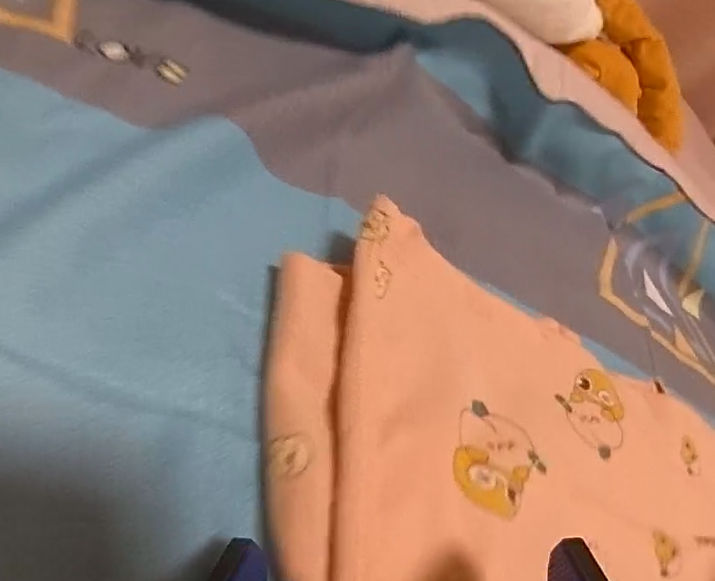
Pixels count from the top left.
Can you tell me which is farther away, the surface at x=183, y=434 or the surface at x=115, y=218? Return JSON. Answer: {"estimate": "surface at x=115, y=218"}
Find the depth of the surface at x=597, y=6. Give it in centimeters. Return JSON. Answer: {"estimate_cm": 46.3}
For this image, is the camera closer to the surface at x=217, y=96 or not, when compared with the surface at x=308, y=59? Return JSON. Answer: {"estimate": true}
Between the surface at x=707, y=121 and the surface at x=250, y=79, what's closest to the camera? Return JSON. Answer: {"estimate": "surface at x=250, y=79"}
Could you work out the distance between the surface at x=597, y=6 and the surface at x=115, y=218 (centimeters)? Return JSON. Answer: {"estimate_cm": 52.2}
How far is the surface at x=217, y=96 from the surface at x=308, y=59 (centimeters)? Return JSON. Answer: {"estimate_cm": 8.1}
How far do you reckon the surface at x=183, y=434 is from the surface at x=707, y=121 (centimeters)? Return JSON. Answer: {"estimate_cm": 142.1}
